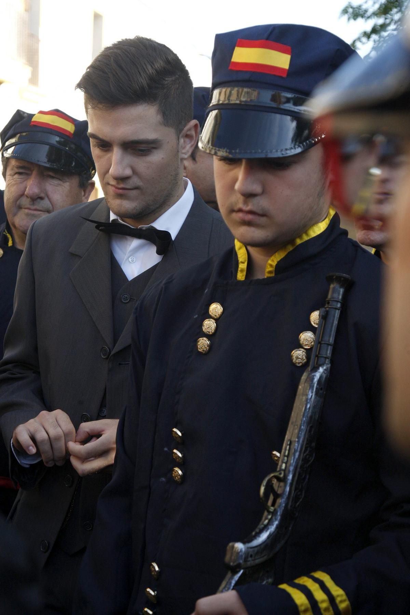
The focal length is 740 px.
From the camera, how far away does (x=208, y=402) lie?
187cm

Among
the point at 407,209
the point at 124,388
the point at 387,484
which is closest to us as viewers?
the point at 407,209

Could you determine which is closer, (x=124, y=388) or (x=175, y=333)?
(x=175, y=333)

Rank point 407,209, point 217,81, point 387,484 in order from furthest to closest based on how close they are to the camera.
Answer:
point 217,81 > point 387,484 > point 407,209

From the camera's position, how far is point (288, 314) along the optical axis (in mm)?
1859

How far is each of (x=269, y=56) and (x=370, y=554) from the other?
1248 millimetres

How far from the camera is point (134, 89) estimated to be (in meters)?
2.84

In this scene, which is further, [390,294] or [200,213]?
[200,213]

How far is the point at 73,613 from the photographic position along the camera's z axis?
2.05 meters

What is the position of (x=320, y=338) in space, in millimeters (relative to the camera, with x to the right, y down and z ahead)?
(273, 72, 1751)

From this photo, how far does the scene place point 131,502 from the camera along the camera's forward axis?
2.10m

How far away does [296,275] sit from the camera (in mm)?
1904

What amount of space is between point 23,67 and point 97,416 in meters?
14.5

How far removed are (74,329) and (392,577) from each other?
1490mm

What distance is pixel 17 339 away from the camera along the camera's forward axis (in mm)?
2879

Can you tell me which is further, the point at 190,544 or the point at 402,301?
the point at 190,544

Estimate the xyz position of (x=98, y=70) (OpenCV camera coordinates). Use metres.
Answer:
(-0.42, -0.93, 2.91)

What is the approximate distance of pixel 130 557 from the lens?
6.72 feet

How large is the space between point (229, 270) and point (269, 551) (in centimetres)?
81

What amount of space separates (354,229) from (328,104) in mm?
438

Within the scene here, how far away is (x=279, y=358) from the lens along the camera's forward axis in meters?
1.83

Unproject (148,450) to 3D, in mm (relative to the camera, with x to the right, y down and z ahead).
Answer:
(-154, 389, 2025)

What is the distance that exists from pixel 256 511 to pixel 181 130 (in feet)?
5.80
